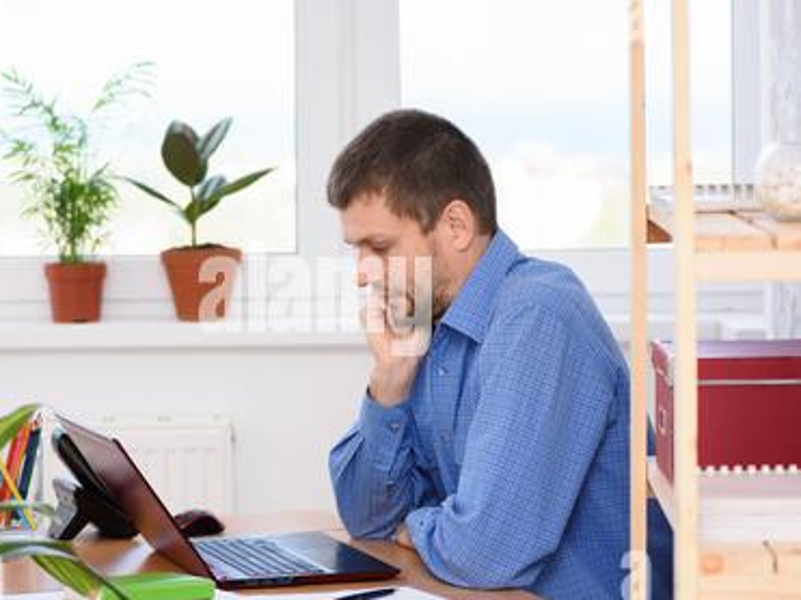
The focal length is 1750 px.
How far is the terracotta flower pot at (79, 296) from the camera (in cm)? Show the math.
Edge pixels: (44, 273), (106, 273)
Physical span ≈ 13.0 cm
Span in the image = 106 - 44 = 62 px
Depth = focal length * physical span / span in the image = 1750 * 13.0 / 62 = 366.9 cm
